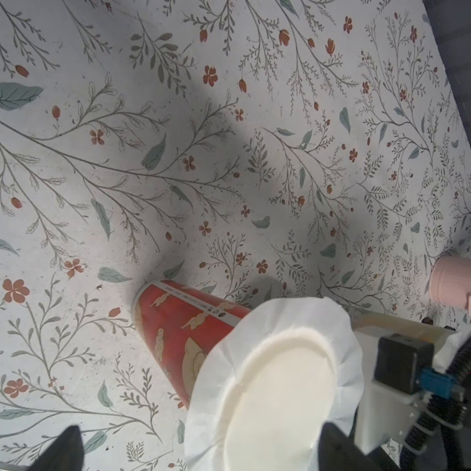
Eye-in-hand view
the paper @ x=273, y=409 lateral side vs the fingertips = right
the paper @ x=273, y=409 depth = 15cm
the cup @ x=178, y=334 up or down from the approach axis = down
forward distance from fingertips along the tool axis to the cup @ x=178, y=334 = 10cm
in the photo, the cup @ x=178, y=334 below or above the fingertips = above
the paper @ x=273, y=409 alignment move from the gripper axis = 4cm right and 4cm down
